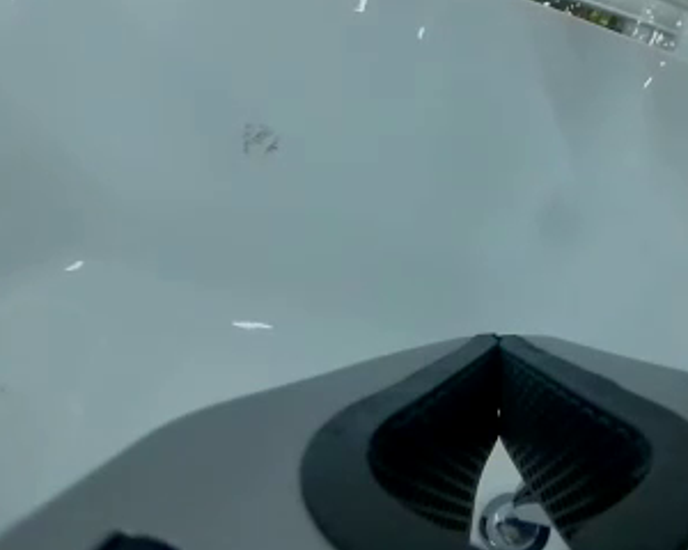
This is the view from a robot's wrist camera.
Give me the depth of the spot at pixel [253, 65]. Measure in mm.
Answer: 314 millimetres
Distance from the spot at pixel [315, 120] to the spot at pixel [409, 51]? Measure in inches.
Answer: 4 inches
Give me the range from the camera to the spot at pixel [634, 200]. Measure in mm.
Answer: 246 millimetres
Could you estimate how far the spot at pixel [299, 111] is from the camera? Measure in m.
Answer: 0.32 metres
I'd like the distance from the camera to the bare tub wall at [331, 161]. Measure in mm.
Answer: 333 millimetres
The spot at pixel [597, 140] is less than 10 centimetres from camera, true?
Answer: no
